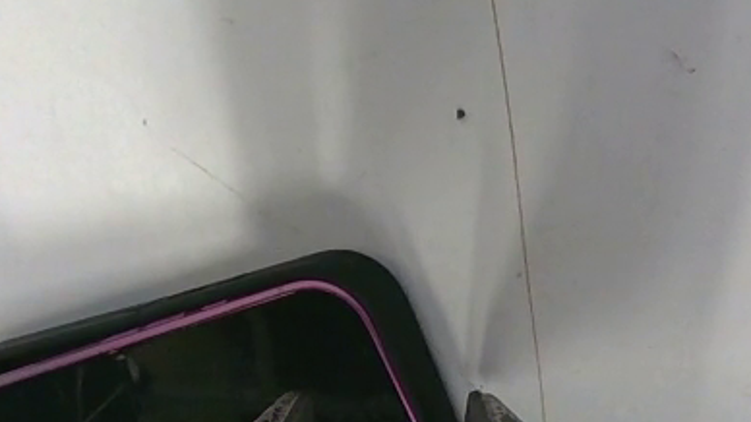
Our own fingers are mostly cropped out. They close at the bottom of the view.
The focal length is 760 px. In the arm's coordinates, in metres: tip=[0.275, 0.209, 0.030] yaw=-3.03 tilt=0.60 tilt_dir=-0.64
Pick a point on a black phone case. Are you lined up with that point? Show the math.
Black phone case: pixel (360, 275)
Going straight down, the gripper lands at: (400, 396)
Offset right in the image ≈ -0.009 m
Offset up in the image ≈ 0.024 m
Image right, in the arm's axes = (cos(yaw), sin(yaw)) = (cos(-3.03), sin(-3.03)) = (-0.994, -0.111)
Image up, in the arm's axes = (-sin(yaw), cos(yaw)) = (0.111, -0.994)
Move = offset right · image right + offset up · image up = -0.009 · (-0.994, -0.111) + 0.024 · (0.111, -0.994) = (0.012, -0.023) m
Goal = tip + move = (0.275, 0.209) + (0.012, -0.023) = (0.287, 0.186) m
Distance to move = √(0.012² + (-0.023)²) = 0.026 m
Lined up (within 0.02 m)? 0.026 ≥ 0.02, so no
